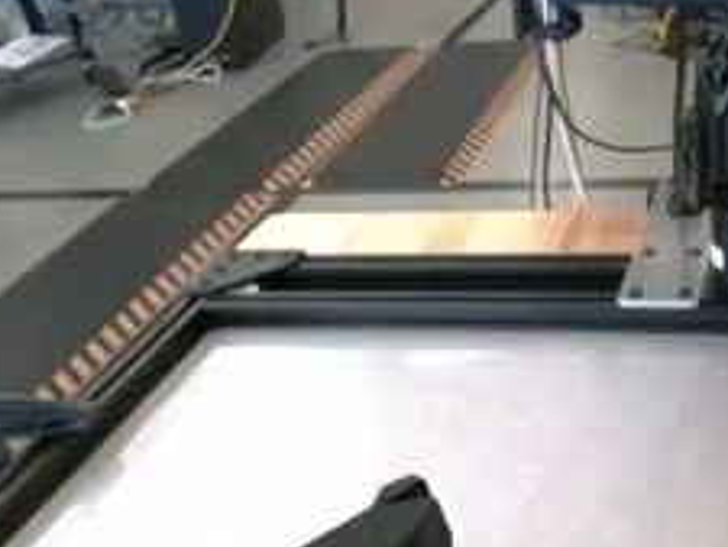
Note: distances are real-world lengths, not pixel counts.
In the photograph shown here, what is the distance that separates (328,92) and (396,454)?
3588 millimetres

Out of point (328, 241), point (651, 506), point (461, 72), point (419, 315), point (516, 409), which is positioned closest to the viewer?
point (651, 506)

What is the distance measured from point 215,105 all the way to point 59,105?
67.4cm

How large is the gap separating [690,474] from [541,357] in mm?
145

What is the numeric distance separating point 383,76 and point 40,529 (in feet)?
12.002

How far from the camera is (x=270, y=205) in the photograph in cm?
322.5

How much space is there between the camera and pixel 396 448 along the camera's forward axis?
57.0cm

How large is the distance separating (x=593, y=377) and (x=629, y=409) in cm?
3.9

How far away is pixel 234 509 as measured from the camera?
55.6 centimetres

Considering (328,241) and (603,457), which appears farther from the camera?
(328,241)

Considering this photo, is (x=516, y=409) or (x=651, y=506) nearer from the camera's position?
(x=651, y=506)

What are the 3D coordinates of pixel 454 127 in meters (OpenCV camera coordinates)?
(0.308, -0.479, 3.532)

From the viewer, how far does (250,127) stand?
12.731 ft

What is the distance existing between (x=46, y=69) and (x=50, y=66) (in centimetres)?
2.9

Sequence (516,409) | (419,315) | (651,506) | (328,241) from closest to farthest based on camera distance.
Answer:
(651,506), (516,409), (419,315), (328,241)

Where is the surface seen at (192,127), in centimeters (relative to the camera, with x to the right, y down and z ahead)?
(-56.8, -50.4, 398.2)

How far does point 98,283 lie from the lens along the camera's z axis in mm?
2973

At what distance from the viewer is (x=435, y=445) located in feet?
1.853

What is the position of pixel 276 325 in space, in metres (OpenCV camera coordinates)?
(-0.053, 0.035, 0.721)

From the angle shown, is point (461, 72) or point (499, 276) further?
point (461, 72)

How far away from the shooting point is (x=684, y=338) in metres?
0.600

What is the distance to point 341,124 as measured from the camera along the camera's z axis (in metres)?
3.758

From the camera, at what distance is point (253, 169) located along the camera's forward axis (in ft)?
11.550
